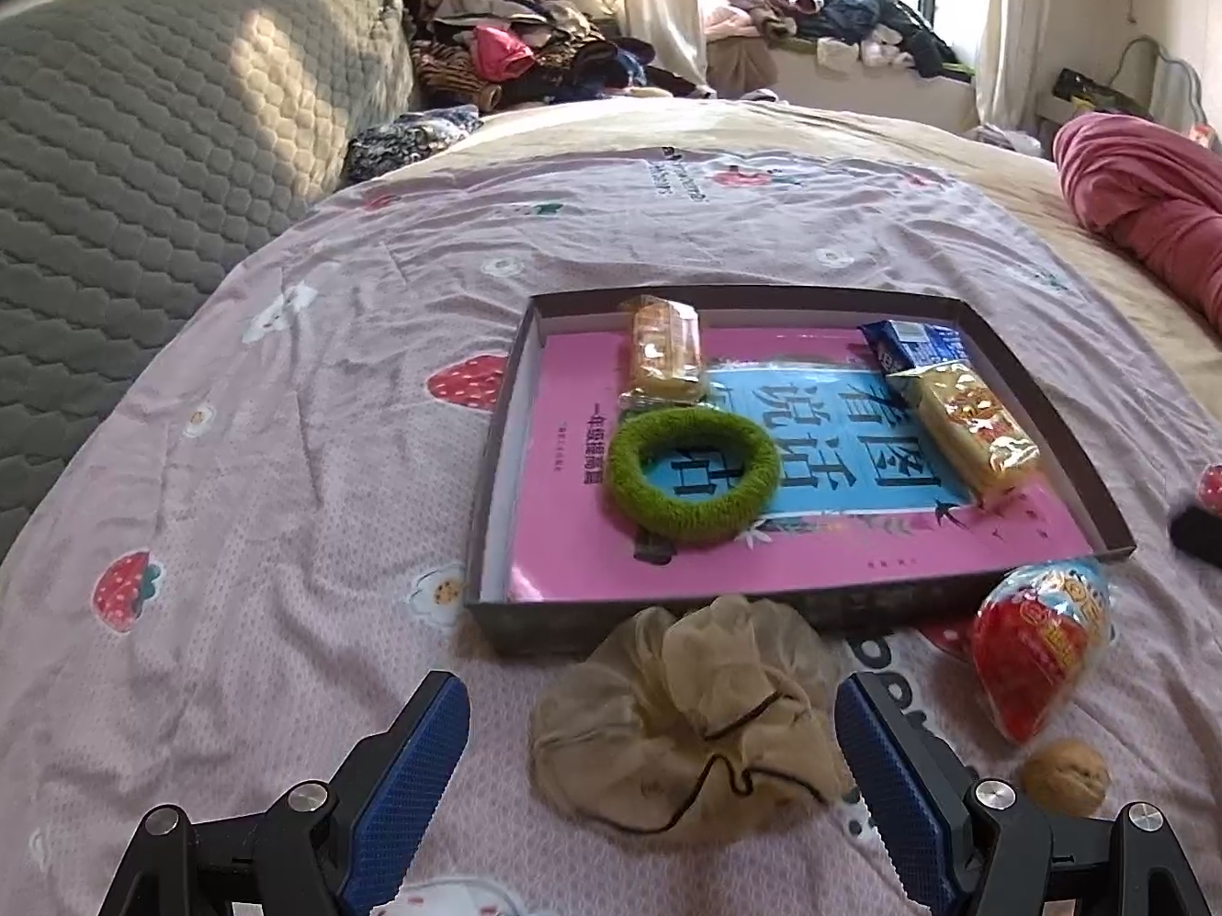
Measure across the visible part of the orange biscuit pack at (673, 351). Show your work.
Real span ≈ 3.9 cm
Endpoints: (628, 355), (700, 349)
Span in pixels = √((700 − 628)² + (355 − 349)²) = 72 px
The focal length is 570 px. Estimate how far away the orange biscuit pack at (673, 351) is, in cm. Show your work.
Distance = focal length × real span ÷ span in pixels = 570 × 3.9 ÷ 72 = 30.9 cm
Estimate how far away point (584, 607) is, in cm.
19.7
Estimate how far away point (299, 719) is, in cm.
18.3
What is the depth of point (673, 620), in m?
0.193
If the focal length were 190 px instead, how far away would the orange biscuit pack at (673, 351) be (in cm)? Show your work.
Distance = focal length × real span ÷ span in pixels = 190 × 3.9 ÷ 72 = 10.3 cm
